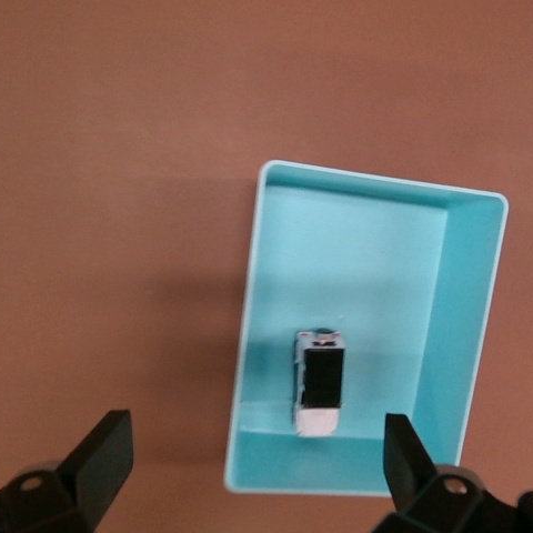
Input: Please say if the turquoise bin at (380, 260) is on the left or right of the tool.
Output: right
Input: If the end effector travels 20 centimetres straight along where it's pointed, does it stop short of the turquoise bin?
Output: yes
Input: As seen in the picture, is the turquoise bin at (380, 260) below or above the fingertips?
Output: above
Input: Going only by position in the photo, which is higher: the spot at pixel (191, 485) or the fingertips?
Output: the fingertips
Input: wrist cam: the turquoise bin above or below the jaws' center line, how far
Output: up: 2.9 centimetres
